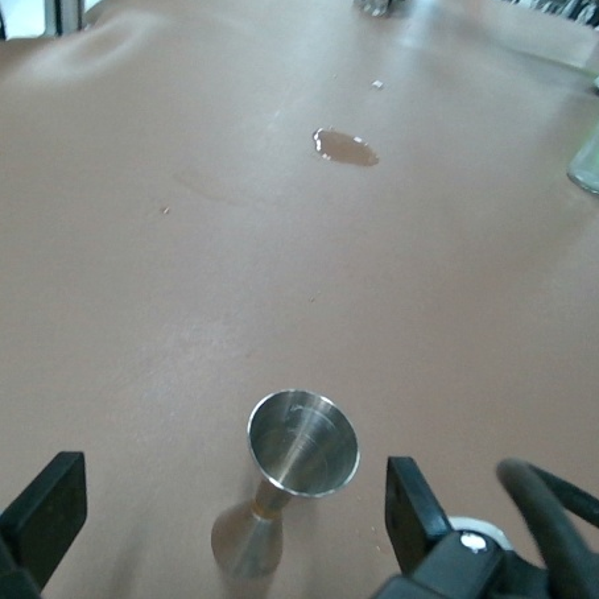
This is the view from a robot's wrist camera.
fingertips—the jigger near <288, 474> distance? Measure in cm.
Around 6.6 cm, I'd say.
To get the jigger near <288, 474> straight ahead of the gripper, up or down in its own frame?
It's down in the gripper's frame.
